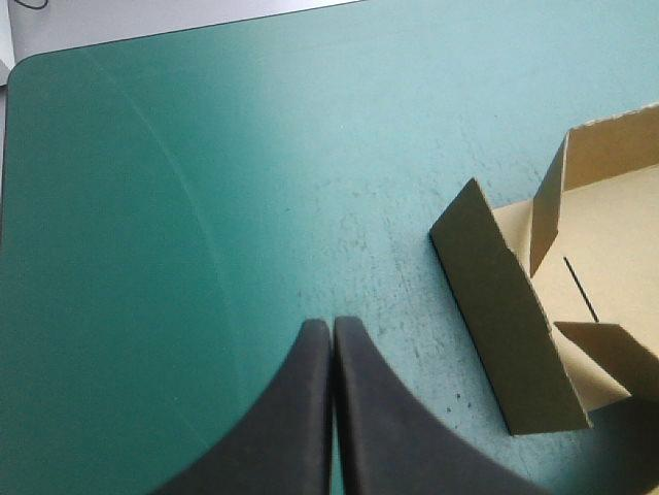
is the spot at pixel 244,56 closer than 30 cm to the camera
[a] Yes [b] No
[b] No
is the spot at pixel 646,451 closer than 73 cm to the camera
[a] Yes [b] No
[a] Yes
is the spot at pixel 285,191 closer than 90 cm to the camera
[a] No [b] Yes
[b] Yes
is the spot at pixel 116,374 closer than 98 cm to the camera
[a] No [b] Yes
[b] Yes
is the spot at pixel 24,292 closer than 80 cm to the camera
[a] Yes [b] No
[a] Yes
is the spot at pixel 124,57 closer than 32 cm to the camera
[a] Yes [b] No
[b] No
